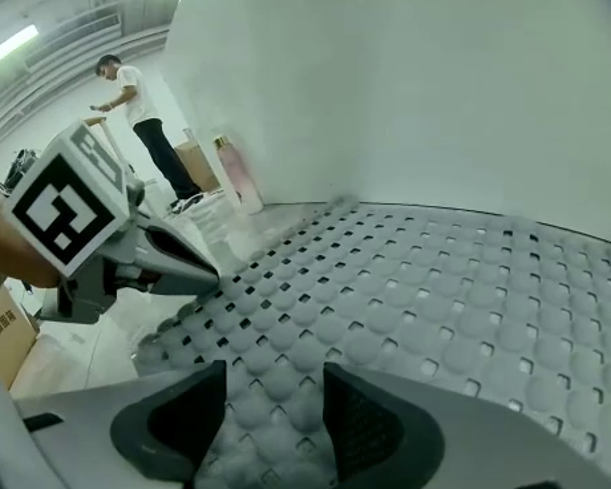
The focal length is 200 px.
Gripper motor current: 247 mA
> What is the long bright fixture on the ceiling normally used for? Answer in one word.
Lighting
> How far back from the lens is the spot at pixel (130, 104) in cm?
111.9 centimeters.
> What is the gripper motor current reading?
247 mA
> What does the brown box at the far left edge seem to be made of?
It seems to be made of cardboard.
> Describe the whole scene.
A grey, bumpy mat with many small holes lies in front of a plain pale wall, with dark gripper fingertips at the bottom of the view. On the left is another gripper-like device carrying a black and white square marker. Behind it, someone in a white top and dark trousers stands in a bright room, with a pink bottle-like object by the wall.
